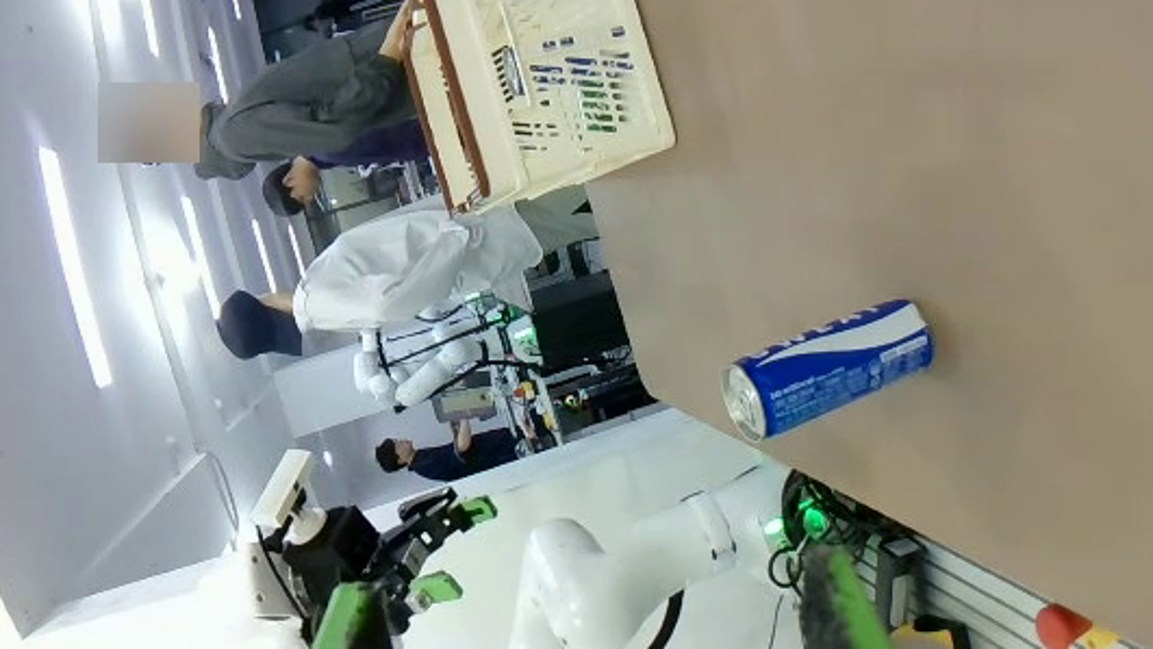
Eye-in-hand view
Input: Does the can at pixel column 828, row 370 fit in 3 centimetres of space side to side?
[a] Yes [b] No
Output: b
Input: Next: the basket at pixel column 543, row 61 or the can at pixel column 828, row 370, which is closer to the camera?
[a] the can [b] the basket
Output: a
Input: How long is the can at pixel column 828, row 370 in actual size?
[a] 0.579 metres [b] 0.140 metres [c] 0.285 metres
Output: b
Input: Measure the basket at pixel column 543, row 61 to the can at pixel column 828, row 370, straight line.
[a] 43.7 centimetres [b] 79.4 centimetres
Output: a
